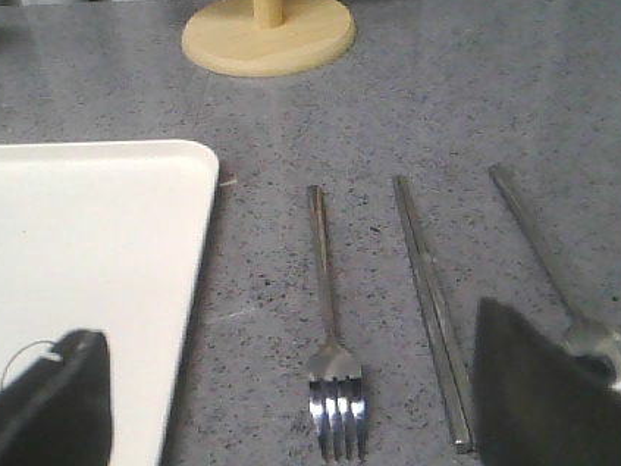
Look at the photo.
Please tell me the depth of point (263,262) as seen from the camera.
About 39.7 centimetres from the camera.
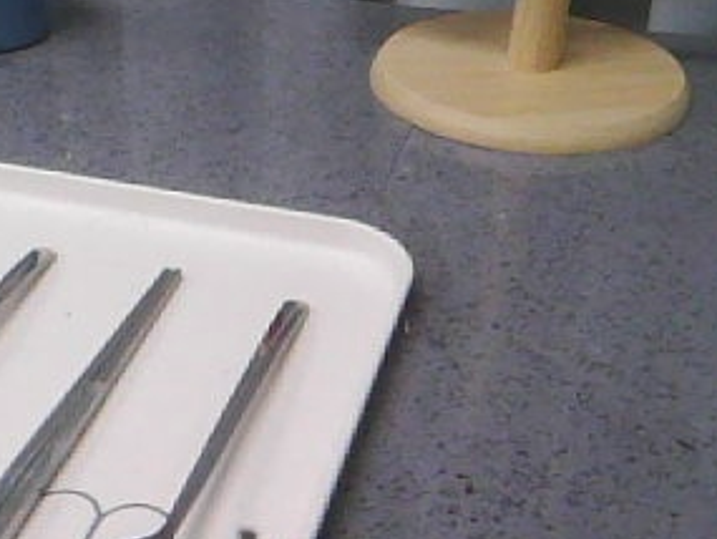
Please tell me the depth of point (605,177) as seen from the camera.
About 54.2 centimetres from the camera.
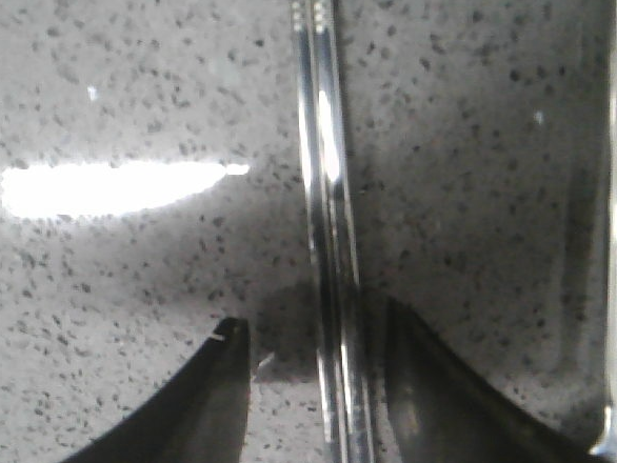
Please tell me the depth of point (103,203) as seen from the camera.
About 11.8 centimetres from the camera.
